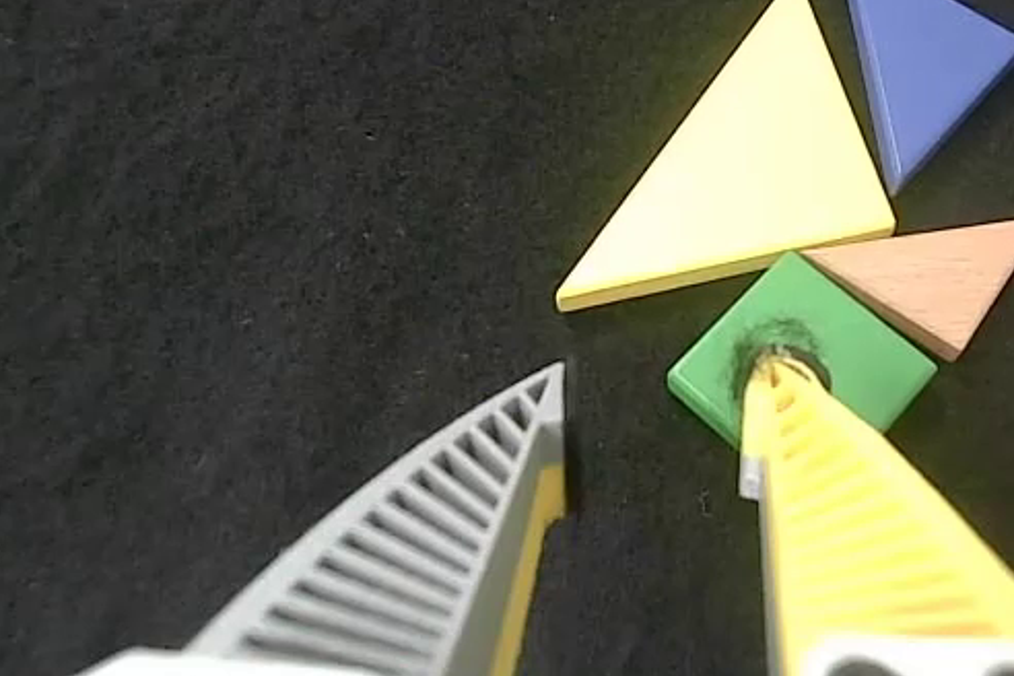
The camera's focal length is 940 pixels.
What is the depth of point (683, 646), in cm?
15.7
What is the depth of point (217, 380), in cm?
18.3
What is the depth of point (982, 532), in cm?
16.3
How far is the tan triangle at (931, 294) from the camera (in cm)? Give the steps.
Actual size ≈ 2.4 cm
Edges: (923, 232), (941, 357)
Apparent size = sqrt((941 - 923)^2 + (357 - 232)^2) = 126 px
Depth = focal length * actual size / apparent size = 940 * 2.4 / 126 = 17.9 cm
